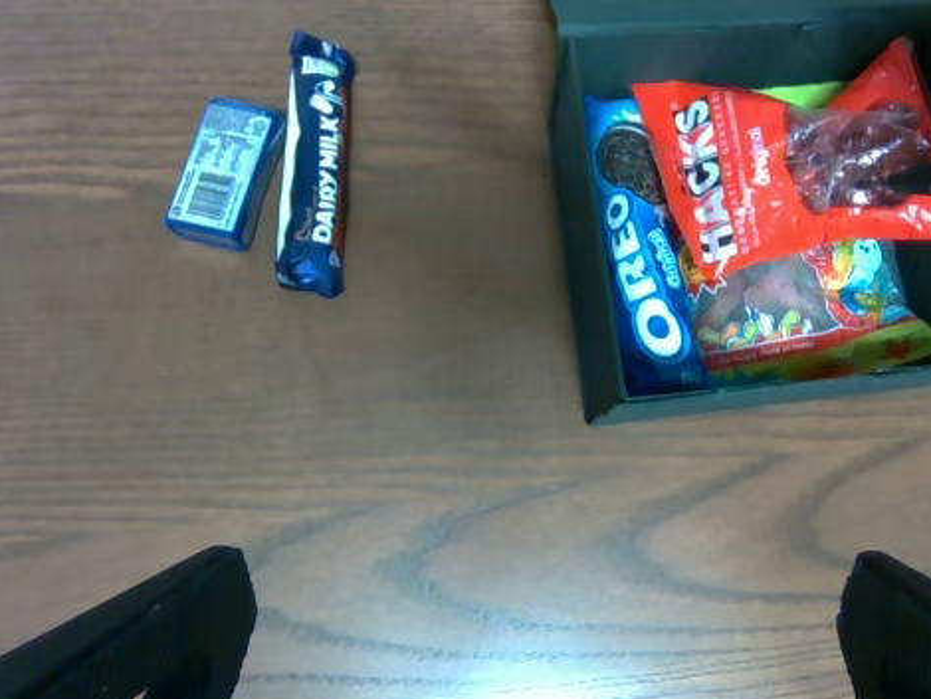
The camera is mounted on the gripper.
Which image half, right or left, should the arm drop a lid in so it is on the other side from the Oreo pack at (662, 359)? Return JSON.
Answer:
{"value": "left"}
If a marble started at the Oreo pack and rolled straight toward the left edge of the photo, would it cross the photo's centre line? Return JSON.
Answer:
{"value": "yes"}
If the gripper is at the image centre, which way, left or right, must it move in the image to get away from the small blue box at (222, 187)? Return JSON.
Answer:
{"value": "right"}
